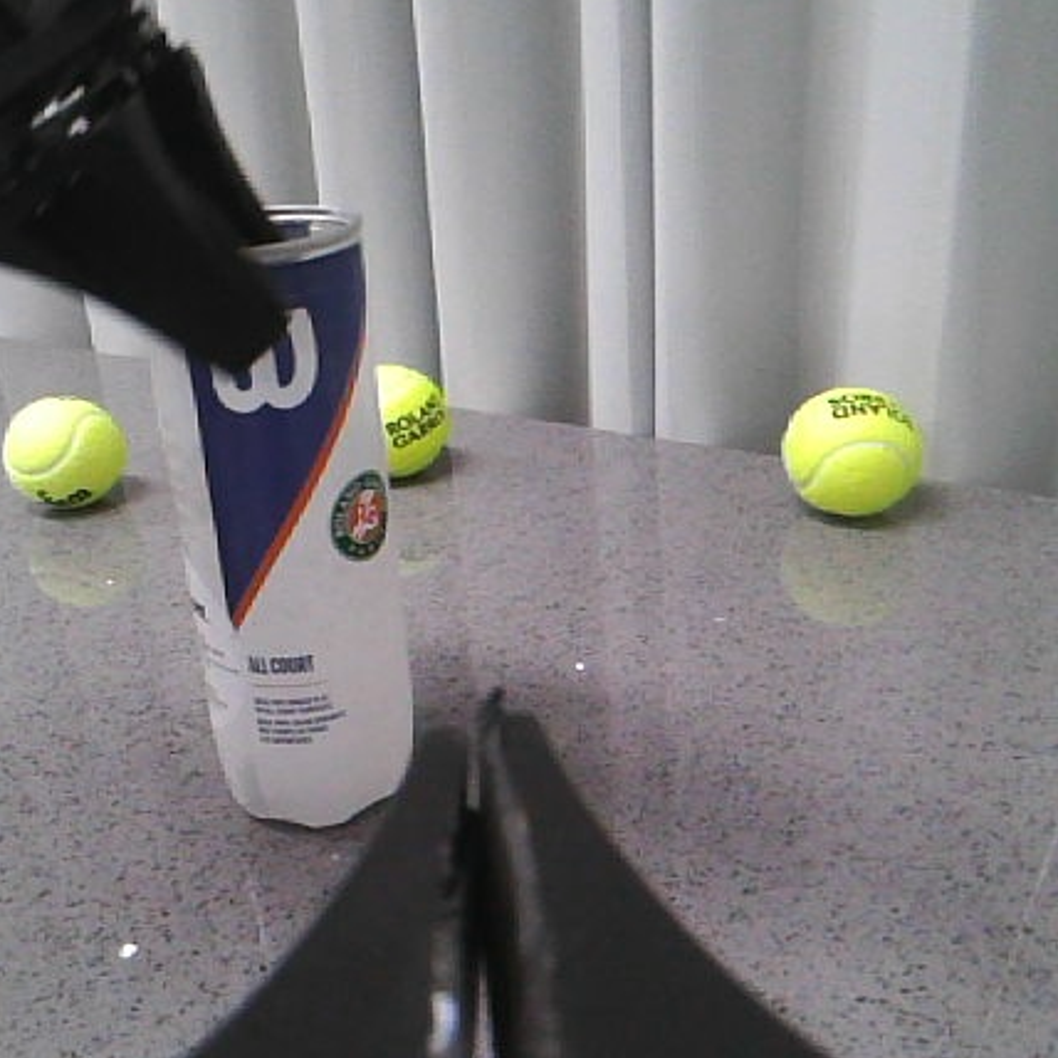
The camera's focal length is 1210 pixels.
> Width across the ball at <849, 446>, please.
Close to 6.6 cm.
